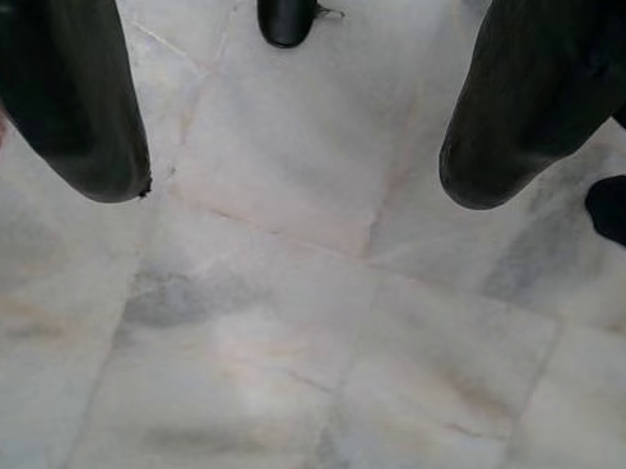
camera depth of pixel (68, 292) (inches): 25.5
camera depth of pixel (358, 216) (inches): 26.2
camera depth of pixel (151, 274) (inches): 25.7
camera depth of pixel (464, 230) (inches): 27.3
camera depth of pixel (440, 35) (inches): 24.4
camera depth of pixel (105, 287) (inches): 25.7
